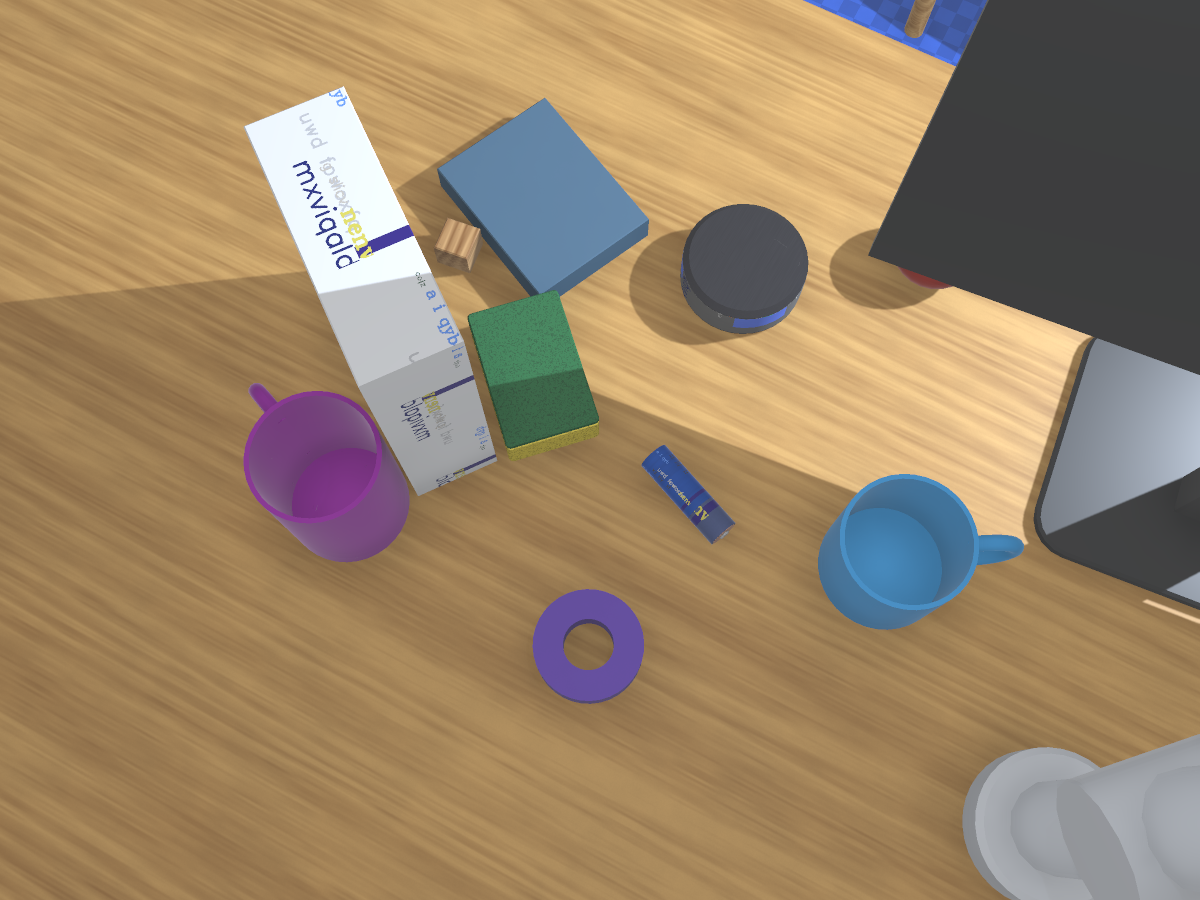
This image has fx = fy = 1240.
The estimated depth of the point at [639, 369] from the camera is 85.1 cm.
The camera sees the point at [749, 739] at a depth of 78.0 cm.
The range offset of the cube at [458, 245] beyond the point at [1088, 277] is 20.2 cm.
From the lens, the can at [743, 268] is about 83.5 cm away.
The camera is separated from the mug at [904, 551] by 81.1 cm.
